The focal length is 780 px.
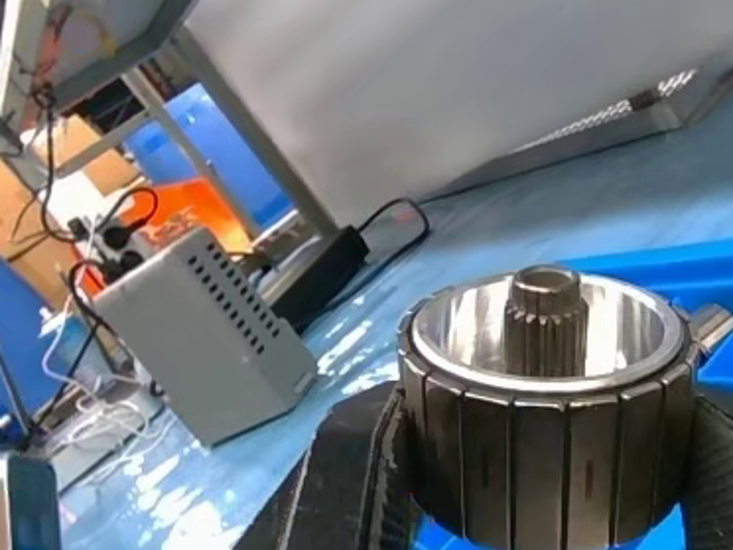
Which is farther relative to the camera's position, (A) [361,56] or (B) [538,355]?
(A) [361,56]

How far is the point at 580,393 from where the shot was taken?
0.247 feet

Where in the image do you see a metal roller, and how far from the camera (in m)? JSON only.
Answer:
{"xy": [552, 407], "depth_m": 0.074}

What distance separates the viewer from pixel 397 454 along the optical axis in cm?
8.3

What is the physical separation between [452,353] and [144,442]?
36.92 inches

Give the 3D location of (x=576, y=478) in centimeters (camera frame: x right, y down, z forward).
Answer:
(2.2, 2.1, 7.8)

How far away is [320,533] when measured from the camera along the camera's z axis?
0.07m

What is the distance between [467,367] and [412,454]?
0.01 metres

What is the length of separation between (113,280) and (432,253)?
1.115ft

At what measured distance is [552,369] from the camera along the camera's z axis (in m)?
0.09

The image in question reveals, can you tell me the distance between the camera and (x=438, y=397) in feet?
0.26

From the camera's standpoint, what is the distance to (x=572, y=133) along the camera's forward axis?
84.7 centimetres

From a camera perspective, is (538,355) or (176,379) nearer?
(538,355)

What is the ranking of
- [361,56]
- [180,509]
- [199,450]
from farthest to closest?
[361,56]
[199,450]
[180,509]

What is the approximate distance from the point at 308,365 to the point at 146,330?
151 millimetres

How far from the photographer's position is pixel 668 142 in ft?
2.30

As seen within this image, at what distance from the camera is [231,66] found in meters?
1.21

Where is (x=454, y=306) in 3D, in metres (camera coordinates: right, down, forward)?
(0.011, 0.004, 0.094)
